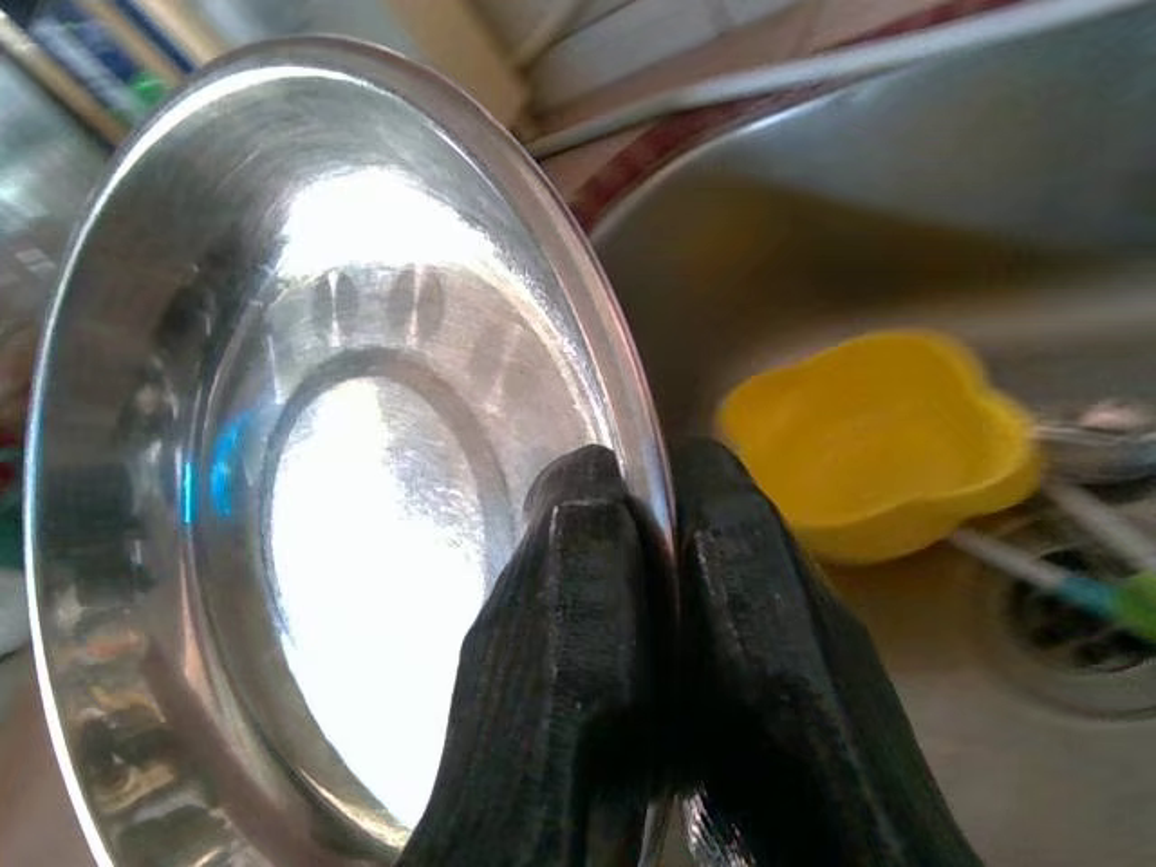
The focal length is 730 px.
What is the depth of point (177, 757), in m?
0.165
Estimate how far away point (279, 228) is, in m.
0.154
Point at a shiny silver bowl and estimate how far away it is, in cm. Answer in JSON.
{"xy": [335, 326], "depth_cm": 15.5}
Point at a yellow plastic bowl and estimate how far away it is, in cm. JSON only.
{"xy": [880, 441], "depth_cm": 32.5}
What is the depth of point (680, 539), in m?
0.075
